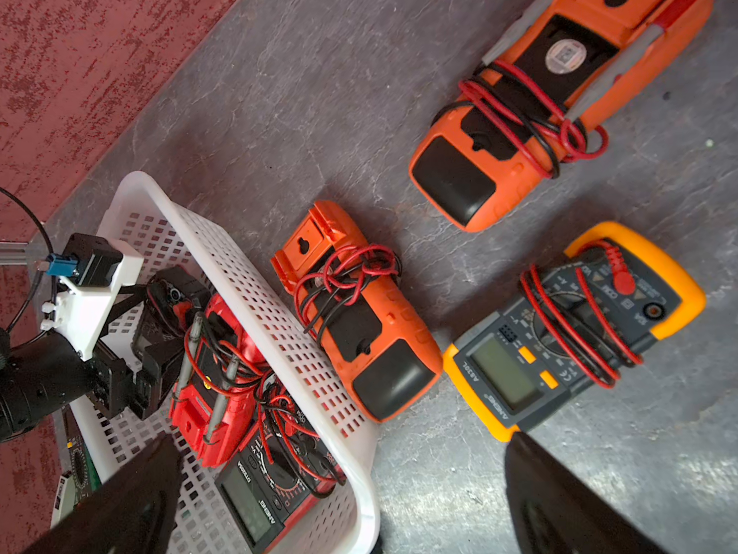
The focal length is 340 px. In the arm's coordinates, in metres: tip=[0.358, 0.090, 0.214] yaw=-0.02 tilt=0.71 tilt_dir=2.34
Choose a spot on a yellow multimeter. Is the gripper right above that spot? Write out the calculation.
Yellow multimeter: pixel (593, 312)
Spot straight below the gripper: (462, 343)
Gap right in the image ≈ 0.074 m
Gap up in the image ≈ 0.027 m
Image right, in the arm's axes = (cos(yaw), sin(yaw)) = (cos(-0.02), sin(-0.02)) = (1.000, -0.020)
Image up, in the arm's axes = (-sin(yaw), cos(yaw)) = (0.020, 1.000)
Move = gap right * image right + gap up * image up = 0.074 * (1.000, -0.020) + 0.027 * (0.020, 1.000) = (0.075, 0.026) m
Goal = tip + move = (0.358, 0.090) + (0.075, 0.026) = (0.433, 0.116) m
Distance to move = sqrt(0.075^2 + 0.026^2) = 0.079 m
Lined up (within 0.02 m)? 0.079 >= 0.02, so no
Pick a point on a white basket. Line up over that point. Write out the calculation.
White basket: pixel (324, 549)
Spot straight below the gripper: (462, 343)
Gap right in the image ≈ -0.076 m
Gap up in the image ≈ -0.129 m
Image right, in the arm's axes = (cos(yaw), sin(yaw)) = (cos(-0.02), sin(-0.02)) = (1.000, -0.020)
Image up, in the arm's axes = (-sin(yaw), cos(yaw)) = (0.020, 1.000)
Move = gap right * image right + gap up * image up = -0.076 * (1.000, -0.020) + (-0.129) * (0.020, 1.000) = (-0.079, -0.127) m
Goal = tip + move = (0.358, 0.090) + (-0.079, -0.127) = (0.279, -0.037) m
Distance to move = sqrt((-0.079)^2 + (-0.127)^2) = 0.150 m
Lined up before the move (within 0.02 m)? 0.150 >= 0.02, so no
